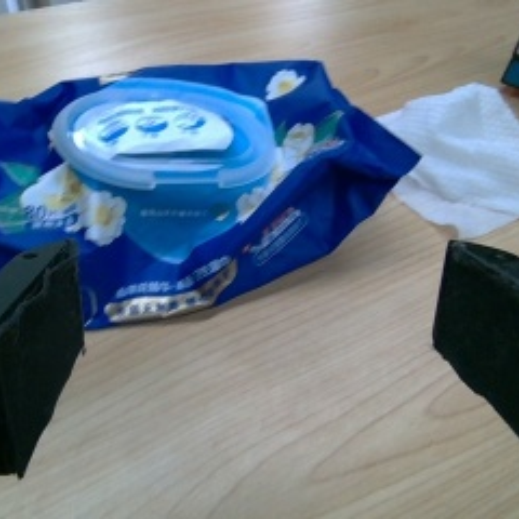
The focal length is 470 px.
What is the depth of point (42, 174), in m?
0.211
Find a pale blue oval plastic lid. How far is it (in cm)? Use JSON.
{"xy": [223, 169], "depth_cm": 20.1}
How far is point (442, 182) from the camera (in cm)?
24.3
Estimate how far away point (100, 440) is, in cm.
16.2
